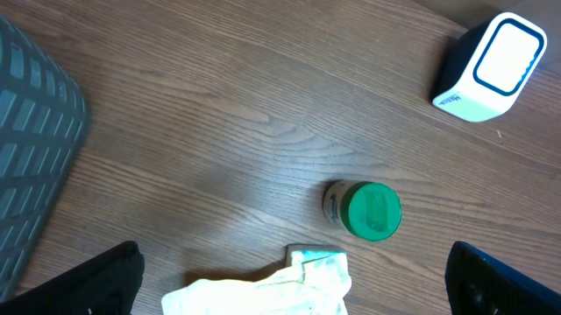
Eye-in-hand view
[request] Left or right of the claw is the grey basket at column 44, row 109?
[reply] Left
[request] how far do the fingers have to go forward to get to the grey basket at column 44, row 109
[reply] 14.6 centimeters
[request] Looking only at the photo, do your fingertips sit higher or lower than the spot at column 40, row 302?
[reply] Higher
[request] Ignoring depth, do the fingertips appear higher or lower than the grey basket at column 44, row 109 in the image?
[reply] Lower
